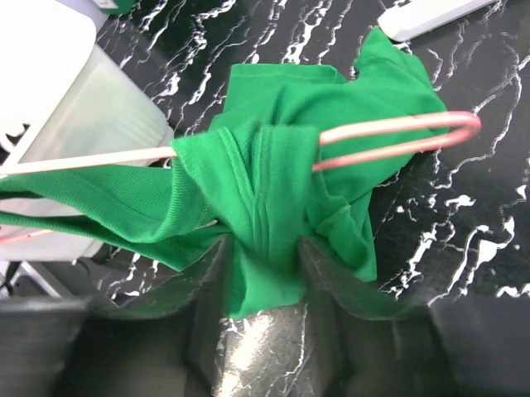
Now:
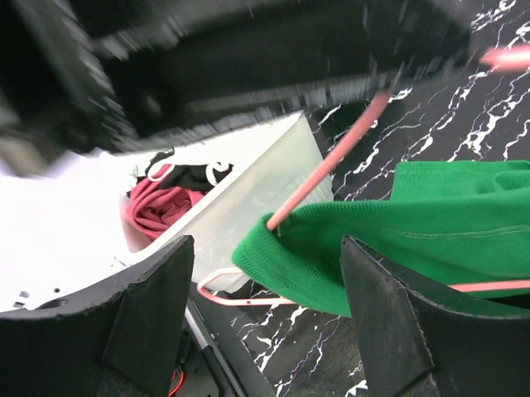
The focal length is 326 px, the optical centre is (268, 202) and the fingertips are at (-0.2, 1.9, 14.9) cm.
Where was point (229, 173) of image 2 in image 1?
[24, 134]
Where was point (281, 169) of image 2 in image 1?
[91, 116]
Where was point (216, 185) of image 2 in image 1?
[12, 150]
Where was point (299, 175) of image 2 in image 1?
[117, 119]
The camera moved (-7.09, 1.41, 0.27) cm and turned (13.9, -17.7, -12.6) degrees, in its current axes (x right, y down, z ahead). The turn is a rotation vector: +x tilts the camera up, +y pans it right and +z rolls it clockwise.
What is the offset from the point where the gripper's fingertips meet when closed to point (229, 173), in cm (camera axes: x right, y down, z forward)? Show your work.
Match in image 1: (24, 134)
Lens distortion: small
With the camera's turn undone = (24, 134) rotated by (-13.9, 17.7, 12.6) degrees = (168, 185)
Disparity in x = 168 − 229 = -61 px
Pixels from centre = 168 − 268 = -100 px
Depth = (focal length × move right − pixels from centre × move ahead) / disparity = (326 × (-7.09) − (-100) × 0.27) / (-61) = (-2311.34 − (-27)) / (-61) = -2284.34 / (-61) = 37.4 cm
Right of the camera = (x − centre x) × depth / focal length = (229 − 268) × 37.4 / 326 = -4.5 cm
Down from the camera = (y − centre y) × depth / focal length = (173 − 202) × 37.4 / 326 = -3.3 cm
From the fingertips = (right, down, depth) − fingertips = (-4.5, -3.3, 37.4) − (-0.2, 1.9, 14.9) = (-4.3, -5.2, 22.5) cm
Would the fingertips close on that exact spot? no
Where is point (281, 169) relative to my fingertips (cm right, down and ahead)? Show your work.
Match in image 1: (91, 116)
Lens distortion: small
With the camera's turn undone = (91, 116) rotated by (-13.9, 17.7, 12.6) degrees = (221, 180)
Disparity in x = 221 − 281 = -60 px
Pixels from centre = 221 − 268 = -47 px
Depth = (focal length × move right − pixels from centre × move ahead) / disparity = (326 × (-7.09) − (-47) × 0.27) / (-60) = (-2311.34 − (-12.69)) / (-60) = -2298.65 / (-60) = 38.3 cm
Right of the camera = (x − centre x) × depth / focal length = (281 − 268) × 38.3 / 326 = 1.5 cm
Down from the camera = (y − centre y) × depth / focal length = (169 − 202) × 38.3 / 326 = -3.9 cm
From the fingertips = (right, down, depth) − fingertips = (1.5, -3.9, 38.3) − (-0.2, 1.9, 14.9) = (1.7, -5.8, 23.4) cm
Would the fingertips close on that exact spot? no
